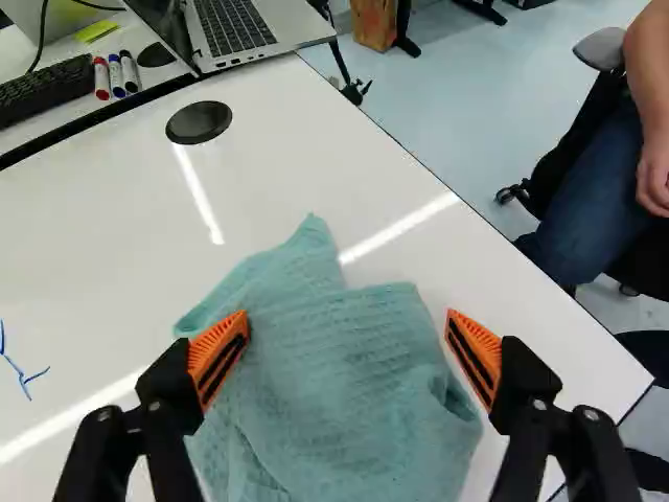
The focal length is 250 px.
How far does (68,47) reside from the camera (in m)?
0.460

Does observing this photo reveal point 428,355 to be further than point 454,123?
No

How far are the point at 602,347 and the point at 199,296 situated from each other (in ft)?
1.107

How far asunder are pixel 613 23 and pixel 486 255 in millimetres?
3443

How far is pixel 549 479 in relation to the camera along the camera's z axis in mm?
157

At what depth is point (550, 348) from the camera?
19.3 centimetres

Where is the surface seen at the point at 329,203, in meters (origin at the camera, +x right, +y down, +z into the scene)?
(-0.014, -0.061, 0.266)

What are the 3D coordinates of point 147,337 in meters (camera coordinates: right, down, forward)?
(-0.166, 0.065, 0.210)

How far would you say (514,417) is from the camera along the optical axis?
0.105 m

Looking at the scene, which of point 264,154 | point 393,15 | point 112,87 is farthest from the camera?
point 393,15

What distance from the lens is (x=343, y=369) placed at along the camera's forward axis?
0.161 m

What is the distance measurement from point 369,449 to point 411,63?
7.307 feet

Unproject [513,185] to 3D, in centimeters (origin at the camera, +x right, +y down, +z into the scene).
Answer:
(78.1, -34.2, 113.7)

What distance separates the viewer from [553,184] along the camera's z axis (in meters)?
0.633

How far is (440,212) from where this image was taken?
254 millimetres

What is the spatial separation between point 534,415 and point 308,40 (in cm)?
52.1

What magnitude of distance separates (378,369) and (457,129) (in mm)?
1627

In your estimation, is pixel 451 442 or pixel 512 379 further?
pixel 451 442

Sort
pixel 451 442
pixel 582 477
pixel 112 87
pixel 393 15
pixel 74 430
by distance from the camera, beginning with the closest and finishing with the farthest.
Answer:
pixel 582 477, pixel 451 442, pixel 74 430, pixel 112 87, pixel 393 15

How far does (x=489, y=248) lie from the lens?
0.234 metres

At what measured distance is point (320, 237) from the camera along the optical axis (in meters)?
0.232

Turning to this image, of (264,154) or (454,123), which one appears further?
(454,123)

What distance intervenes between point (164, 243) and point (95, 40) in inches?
21.99
